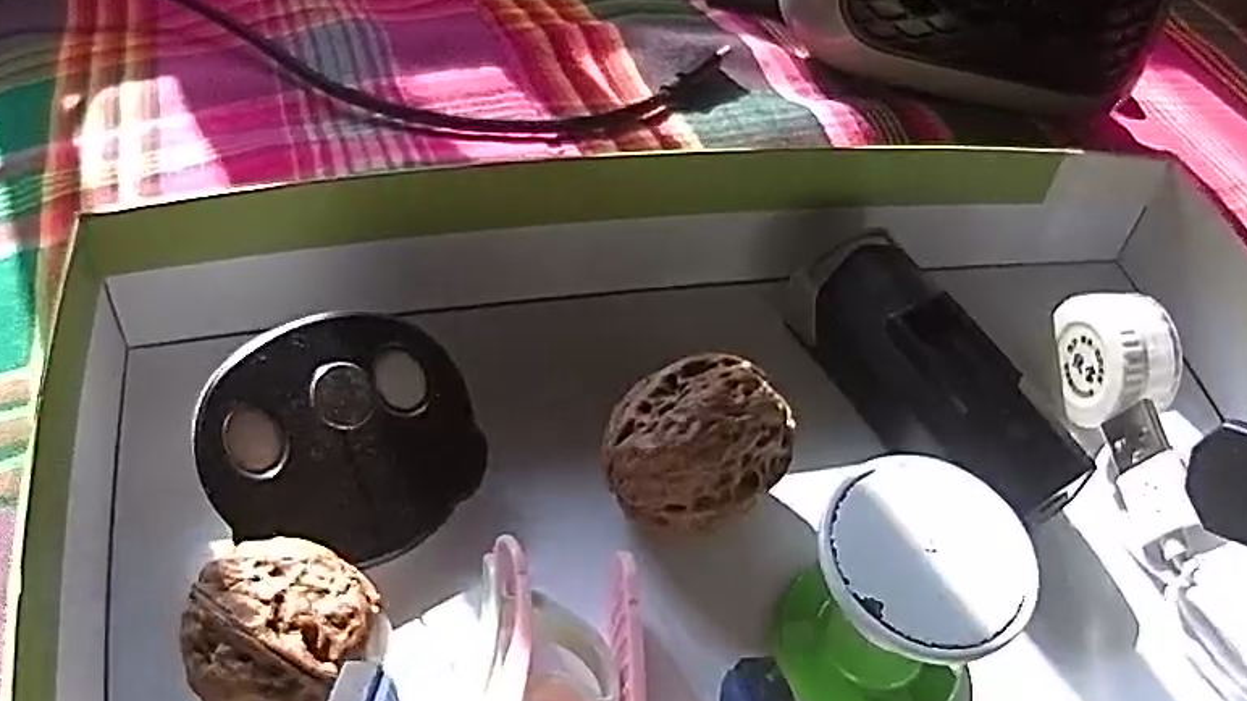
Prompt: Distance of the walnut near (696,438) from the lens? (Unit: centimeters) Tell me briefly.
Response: The walnut near (696,438) is at a depth of 14.9 centimeters.

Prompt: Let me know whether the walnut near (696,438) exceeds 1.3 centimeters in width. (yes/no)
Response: Yes

